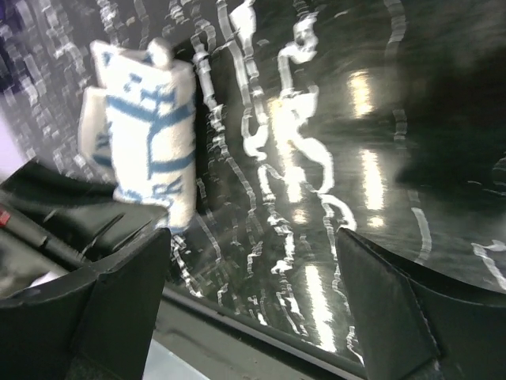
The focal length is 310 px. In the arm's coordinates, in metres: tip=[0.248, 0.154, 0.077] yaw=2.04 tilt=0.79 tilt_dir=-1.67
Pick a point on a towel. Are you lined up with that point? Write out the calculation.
Towel: pixel (145, 134)
Going straight down, the gripper lands at: (321, 186)
Error right in the image ~ -0.117 m
Error up in the image ~ 0.022 m
Image right, in the arm's axes = (cos(yaw), sin(yaw)) = (cos(2.04), sin(2.04)) = (-0.452, 0.892)
Image up, in the arm's axes = (-sin(yaw), cos(yaw)) = (-0.892, -0.452)
Move = error right * image right + error up * image up = -0.117 * (-0.452, 0.892) + 0.022 * (-0.892, -0.452) = (0.033, -0.114) m
Goal = tip + move = (0.248, 0.154) + (0.033, -0.114) = (0.281, 0.040) m
Distance to move = sqrt(0.033**2 + (-0.114)**2) = 0.119 m
Lined up (within 0.02 m)? 0.119 >= 0.02, so no
